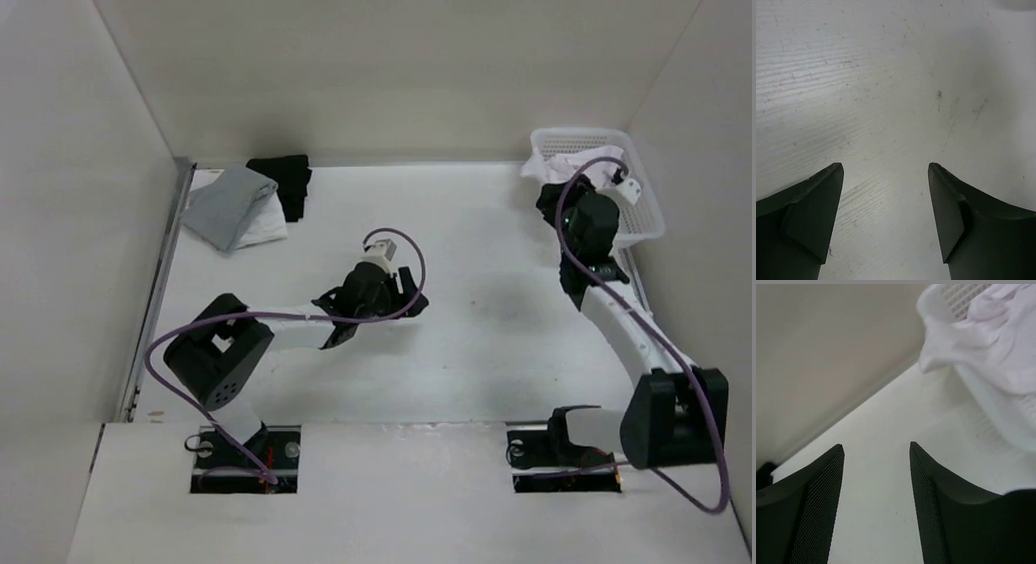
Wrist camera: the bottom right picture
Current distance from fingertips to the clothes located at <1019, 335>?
37.1 centimeters
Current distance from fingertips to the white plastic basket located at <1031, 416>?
27.5 centimeters
